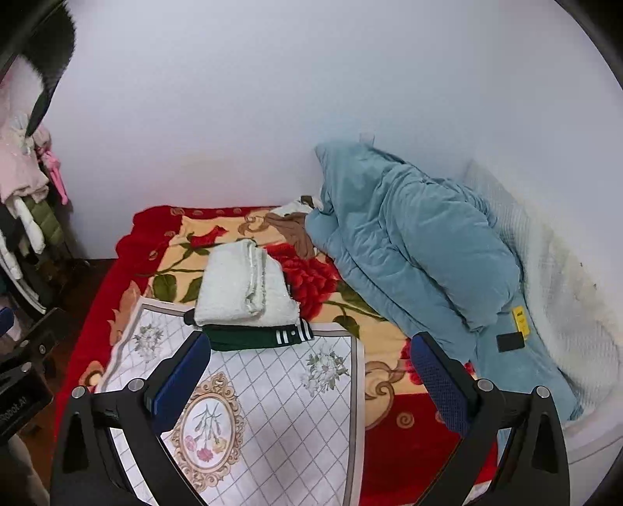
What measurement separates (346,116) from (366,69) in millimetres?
285

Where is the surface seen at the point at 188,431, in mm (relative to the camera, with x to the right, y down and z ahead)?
(-369, 511, 503)

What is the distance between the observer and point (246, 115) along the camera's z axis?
100.2cm

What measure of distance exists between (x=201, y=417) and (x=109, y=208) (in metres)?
1.418

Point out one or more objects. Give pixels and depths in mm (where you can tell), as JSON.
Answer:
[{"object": "white pillow", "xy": [545, 273]}, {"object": "green garment", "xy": [257, 337]}, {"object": "mat", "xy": [273, 409], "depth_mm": 645}]

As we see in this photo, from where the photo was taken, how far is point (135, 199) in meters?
1.158

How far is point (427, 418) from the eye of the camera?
2.234 feet

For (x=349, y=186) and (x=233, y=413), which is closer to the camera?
(x=233, y=413)

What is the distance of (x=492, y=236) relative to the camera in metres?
0.768

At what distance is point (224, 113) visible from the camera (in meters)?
0.973

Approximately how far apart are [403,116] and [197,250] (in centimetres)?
128.6

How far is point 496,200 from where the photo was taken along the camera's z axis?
1.215 metres

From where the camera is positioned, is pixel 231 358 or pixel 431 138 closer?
pixel 231 358

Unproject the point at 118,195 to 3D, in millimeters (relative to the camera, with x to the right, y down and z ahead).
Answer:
(-1219, -400, 1106)

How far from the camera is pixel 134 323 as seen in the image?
0.731 m

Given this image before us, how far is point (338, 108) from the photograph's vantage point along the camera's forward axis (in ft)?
3.423

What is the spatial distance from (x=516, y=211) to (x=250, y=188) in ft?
5.330

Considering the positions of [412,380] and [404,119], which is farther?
[404,119]
